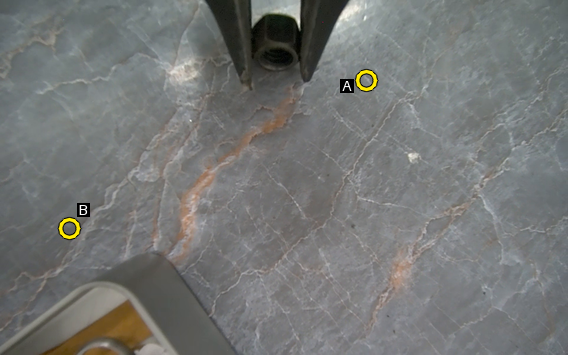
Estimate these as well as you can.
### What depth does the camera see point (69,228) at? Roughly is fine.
roughly 0.09 m

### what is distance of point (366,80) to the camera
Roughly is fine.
roughly 0.11 m

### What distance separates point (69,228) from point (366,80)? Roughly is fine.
roughly 0.16 m

